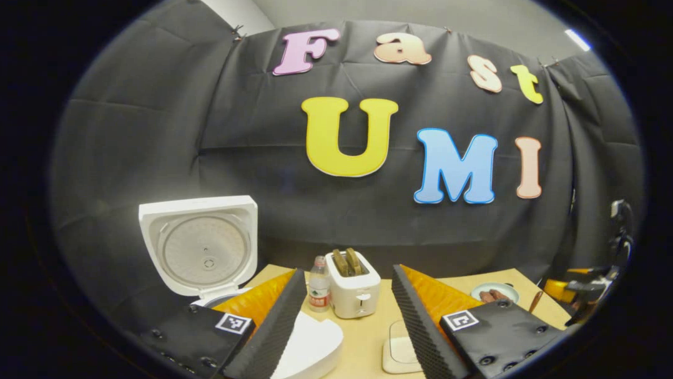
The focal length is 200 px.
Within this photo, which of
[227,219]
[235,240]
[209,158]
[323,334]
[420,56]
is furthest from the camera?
[209,158]

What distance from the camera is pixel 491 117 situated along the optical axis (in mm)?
608

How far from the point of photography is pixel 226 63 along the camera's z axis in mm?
742

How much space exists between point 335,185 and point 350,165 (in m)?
0.099

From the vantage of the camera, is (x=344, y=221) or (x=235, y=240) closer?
(x=235, y=240)

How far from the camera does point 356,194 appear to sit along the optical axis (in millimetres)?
735

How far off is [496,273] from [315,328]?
2.980ft

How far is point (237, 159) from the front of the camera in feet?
2.552

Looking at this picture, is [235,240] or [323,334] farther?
[235,240]

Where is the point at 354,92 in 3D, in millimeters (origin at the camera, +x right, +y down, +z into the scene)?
(67, -428, 686)

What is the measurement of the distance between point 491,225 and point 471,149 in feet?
1.274

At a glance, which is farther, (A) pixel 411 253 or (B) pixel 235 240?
(A) pixel 411 253

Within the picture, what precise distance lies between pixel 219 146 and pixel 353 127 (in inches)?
23.87

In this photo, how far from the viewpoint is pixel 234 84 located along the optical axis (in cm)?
74.8

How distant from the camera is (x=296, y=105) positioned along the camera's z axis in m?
0.719

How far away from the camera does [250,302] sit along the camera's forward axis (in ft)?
0.302

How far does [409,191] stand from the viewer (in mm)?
706

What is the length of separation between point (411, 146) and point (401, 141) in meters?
0.045

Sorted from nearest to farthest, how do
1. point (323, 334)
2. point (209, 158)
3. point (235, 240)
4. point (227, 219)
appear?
point (323, 334) → point (227, 219) → point (235, 240) → point (209, 158)

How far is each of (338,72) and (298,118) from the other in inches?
10.87

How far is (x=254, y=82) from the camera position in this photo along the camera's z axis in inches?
28.96

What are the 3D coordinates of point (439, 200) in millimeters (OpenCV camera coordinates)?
(393, 49, 693)

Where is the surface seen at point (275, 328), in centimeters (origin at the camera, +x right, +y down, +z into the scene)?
(-3.2, 7.9, 7.3)
